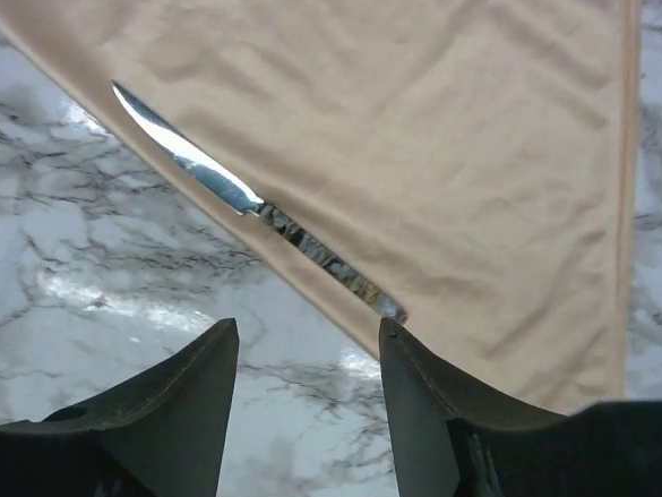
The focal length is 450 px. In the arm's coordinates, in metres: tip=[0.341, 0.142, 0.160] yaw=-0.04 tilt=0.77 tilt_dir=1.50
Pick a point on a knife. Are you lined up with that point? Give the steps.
Knife: pixel (225, 185)
Going straight down, the gripper lands at: (310, 279)
Gap right in the picture ≈ -0.054 m
Gap up in the picture ≈ 0.062 m
Picture right, in the arm's axes = (cos(yaw), sin(yaw)) = (cos(-0.04), sin(-0.04)) = (0.999, -0.040)
Picture up, in the arm's axes = (-sin(yaw), cos(yaw)) = (0.040, 0.999)
Move = gap right × picture right + gap up × picture up = -0.054 × (0.999, -0.040) + 0.062 × (0.040, 0.999) = (-0.051, 0.064) m
Target = tip + move = (0.341, 0.142) + (-0.051, 0.064) = (0.290, 0.206) m
Length of the move = √((-0.051)² + 0.064²) = 0.082 m
Lined up (within 0.02 m)? 0.082 ≥ 0.02, so no
